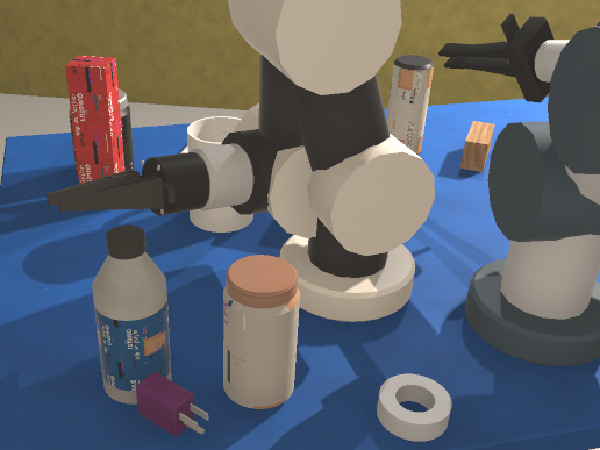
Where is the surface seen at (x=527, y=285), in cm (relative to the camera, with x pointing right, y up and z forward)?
(20.5, -5.5, 68.2)

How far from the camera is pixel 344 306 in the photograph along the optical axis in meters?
0.707

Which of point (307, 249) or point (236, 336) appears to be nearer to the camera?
point (236, 336)

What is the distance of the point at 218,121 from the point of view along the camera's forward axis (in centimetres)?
86.1

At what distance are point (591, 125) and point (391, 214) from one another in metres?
0.199

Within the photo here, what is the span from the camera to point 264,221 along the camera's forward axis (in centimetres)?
88.0

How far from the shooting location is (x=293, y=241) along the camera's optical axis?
77.8cm

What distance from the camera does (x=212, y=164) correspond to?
2.158ft

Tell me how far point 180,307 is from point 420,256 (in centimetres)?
27.8

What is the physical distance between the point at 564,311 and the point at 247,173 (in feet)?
1.028

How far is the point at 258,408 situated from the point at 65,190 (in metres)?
0.248

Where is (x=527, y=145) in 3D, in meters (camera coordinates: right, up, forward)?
(0.187, 0.065, 0.623)

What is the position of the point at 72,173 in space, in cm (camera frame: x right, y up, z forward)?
(-30.3, 6.9, 96.2)

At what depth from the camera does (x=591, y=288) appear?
688 mm

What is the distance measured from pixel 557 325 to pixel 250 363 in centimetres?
28.9

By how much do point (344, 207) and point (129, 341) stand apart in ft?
0.723

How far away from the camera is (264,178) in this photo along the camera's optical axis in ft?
2.213

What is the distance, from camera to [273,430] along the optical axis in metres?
0.592

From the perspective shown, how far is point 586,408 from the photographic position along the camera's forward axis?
2.094 feet
